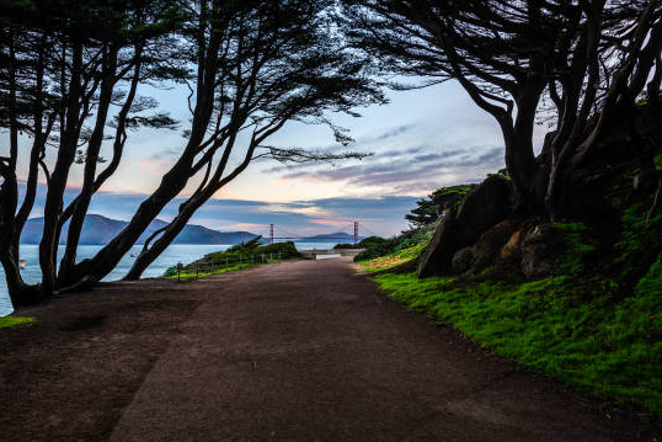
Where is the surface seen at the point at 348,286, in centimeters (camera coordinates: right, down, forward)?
(56, 211, 1152)

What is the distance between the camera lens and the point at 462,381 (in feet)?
13.2

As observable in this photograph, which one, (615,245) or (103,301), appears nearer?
(615,245)

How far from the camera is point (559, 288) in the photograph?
19.6 ft

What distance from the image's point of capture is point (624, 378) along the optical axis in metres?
3.68

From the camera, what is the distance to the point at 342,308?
799 cm

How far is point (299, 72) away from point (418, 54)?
412 centimetres

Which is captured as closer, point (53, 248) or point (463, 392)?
point (463, 392)

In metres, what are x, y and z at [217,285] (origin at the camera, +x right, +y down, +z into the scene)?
(-3.97, 2.22, 12.22)

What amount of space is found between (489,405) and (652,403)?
1.37 m

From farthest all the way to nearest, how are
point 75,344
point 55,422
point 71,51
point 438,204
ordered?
1. point 438,204
2. point 71,51
3. point 75,344
4. point 55,422

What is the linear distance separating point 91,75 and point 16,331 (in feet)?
22.5

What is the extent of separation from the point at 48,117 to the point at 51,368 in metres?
8.49

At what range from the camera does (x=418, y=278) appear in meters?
10.5

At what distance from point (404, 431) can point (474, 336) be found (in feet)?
10.0

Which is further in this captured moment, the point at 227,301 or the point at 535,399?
the point at 227,301

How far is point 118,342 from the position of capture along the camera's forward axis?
523cm

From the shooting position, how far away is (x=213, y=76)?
11426mm

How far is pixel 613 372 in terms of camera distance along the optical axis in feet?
12.5

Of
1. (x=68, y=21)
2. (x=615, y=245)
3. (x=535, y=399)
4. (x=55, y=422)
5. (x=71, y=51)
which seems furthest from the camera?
(x=71, y=51)

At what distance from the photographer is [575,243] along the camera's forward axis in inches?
265

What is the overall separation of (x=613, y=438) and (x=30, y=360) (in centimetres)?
620

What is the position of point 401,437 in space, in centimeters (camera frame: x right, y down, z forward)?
(56, 172, 285)
